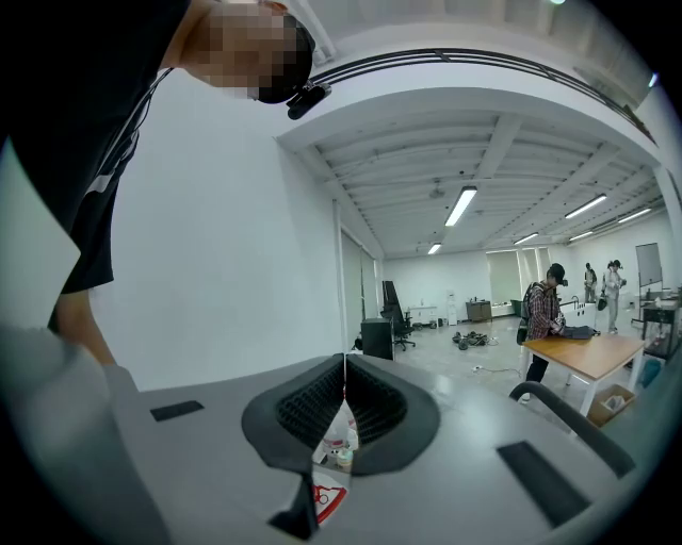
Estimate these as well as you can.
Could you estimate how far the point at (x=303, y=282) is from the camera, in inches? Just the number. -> 48.1
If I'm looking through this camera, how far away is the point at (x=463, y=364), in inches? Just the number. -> 86.0
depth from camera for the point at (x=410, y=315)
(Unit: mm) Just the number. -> 4856
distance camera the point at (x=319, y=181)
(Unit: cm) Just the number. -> 157.8
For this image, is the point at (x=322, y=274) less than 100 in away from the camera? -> Yes.
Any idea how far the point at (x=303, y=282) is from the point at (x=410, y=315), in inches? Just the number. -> 179.0
